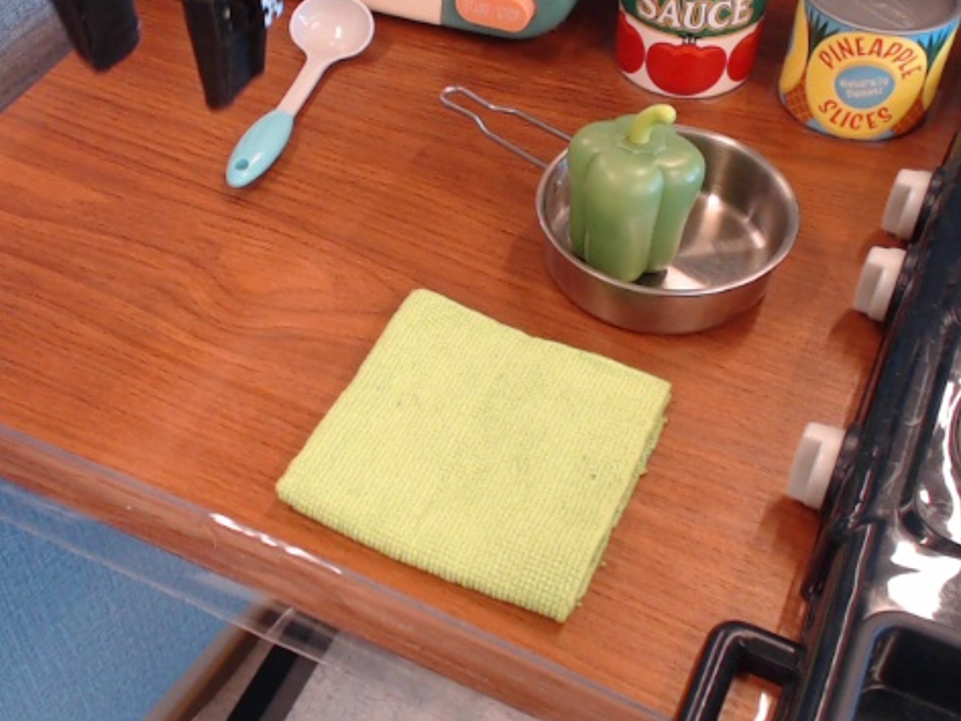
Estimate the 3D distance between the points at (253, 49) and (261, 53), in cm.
0.3
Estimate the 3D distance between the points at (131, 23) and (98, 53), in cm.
2.0
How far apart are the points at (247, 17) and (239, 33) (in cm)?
0.7
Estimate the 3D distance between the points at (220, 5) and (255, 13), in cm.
1.2
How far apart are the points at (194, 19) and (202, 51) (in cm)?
1.3
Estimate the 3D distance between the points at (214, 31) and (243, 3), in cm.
1.3
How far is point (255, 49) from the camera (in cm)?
44.0
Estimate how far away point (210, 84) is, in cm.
43.0
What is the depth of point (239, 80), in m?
0.438
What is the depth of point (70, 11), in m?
0.440
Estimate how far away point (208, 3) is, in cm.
39.9
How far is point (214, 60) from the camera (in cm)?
41.8
